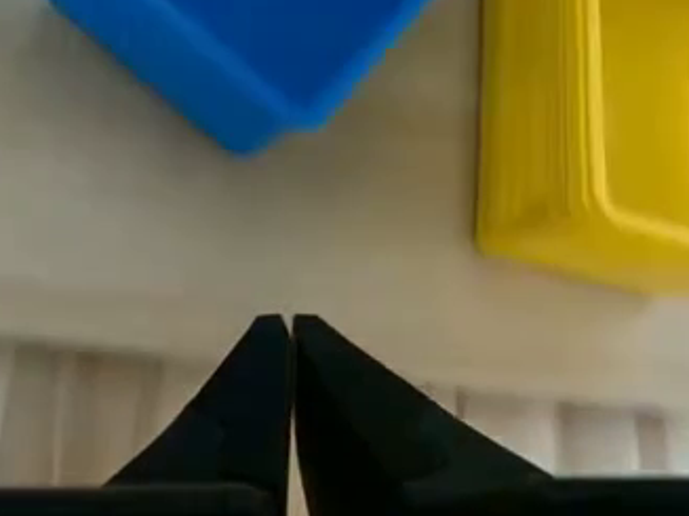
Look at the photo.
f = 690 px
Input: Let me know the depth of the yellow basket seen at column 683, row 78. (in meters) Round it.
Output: 0.32 meters
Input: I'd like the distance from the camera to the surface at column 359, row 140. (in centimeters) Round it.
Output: 25 centimeters
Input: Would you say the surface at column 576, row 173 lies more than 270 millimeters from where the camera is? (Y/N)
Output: N
